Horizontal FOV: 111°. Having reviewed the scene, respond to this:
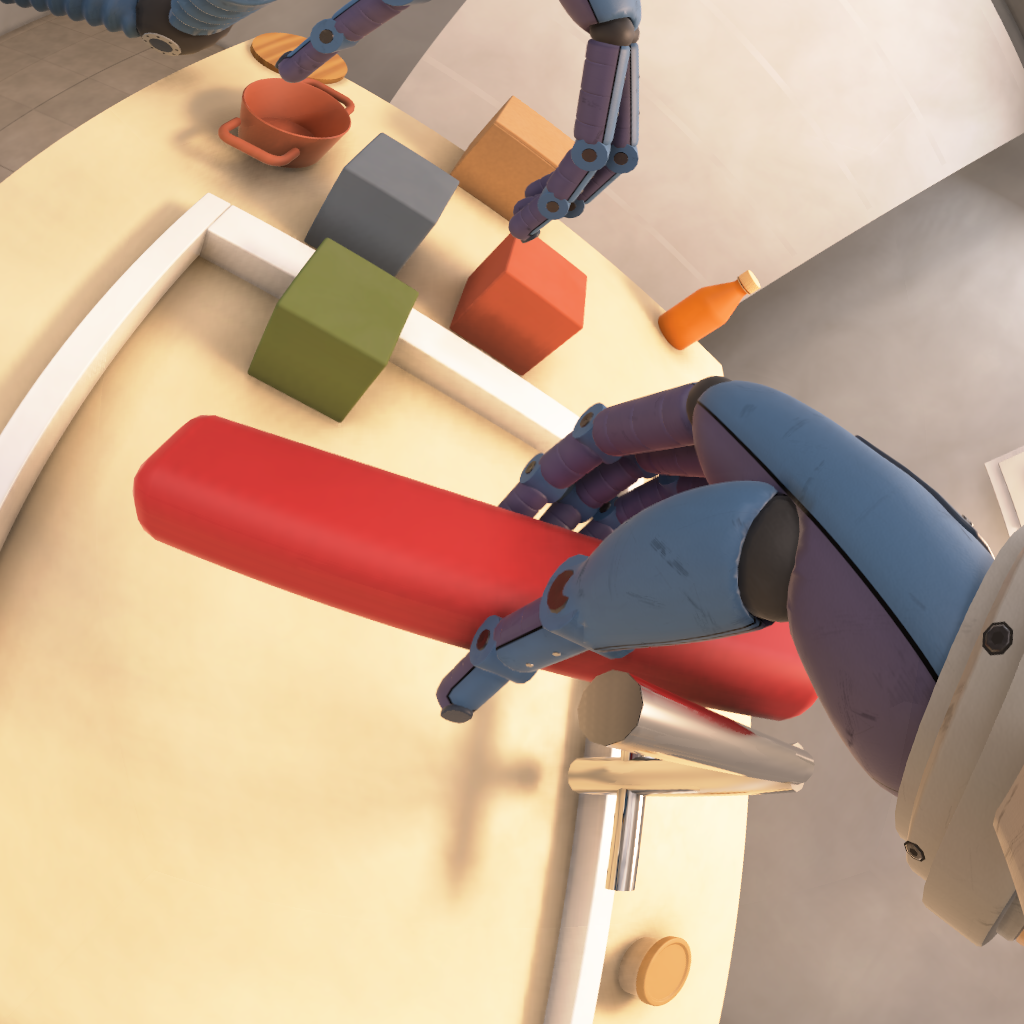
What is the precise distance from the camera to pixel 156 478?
14.8cm

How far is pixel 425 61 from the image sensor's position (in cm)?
124.0

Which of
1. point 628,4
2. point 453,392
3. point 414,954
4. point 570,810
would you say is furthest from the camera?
point 453,392

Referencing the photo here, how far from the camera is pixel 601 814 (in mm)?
359

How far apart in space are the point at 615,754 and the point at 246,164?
2.047ft

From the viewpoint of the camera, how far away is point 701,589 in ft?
0.28

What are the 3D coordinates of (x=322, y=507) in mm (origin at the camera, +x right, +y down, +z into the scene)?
(-60, -1, 161)

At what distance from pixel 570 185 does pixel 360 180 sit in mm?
238

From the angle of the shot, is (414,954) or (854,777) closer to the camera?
(414,954)

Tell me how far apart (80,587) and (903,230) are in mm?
2610

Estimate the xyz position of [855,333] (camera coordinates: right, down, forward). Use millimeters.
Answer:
(1319, -686, 1661)

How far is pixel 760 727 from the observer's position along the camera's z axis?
1.40 meters

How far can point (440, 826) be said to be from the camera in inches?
12.17

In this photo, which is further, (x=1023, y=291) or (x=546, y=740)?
(x=1023, y=291)

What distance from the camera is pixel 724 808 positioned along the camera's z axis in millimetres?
493

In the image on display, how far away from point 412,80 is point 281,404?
5.384 feet

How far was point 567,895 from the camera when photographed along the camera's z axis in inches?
13.39

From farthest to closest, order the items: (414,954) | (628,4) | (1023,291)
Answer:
(1023,291)
(414,954)
(628,4)

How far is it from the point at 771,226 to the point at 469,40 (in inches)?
47.60

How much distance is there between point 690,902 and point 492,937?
0.813 ft

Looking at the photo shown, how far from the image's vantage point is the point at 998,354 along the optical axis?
3.683ft

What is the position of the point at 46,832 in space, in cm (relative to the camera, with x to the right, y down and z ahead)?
(-24.4, 16.8, 16.3)

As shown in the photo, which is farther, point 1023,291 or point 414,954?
point 1023,291
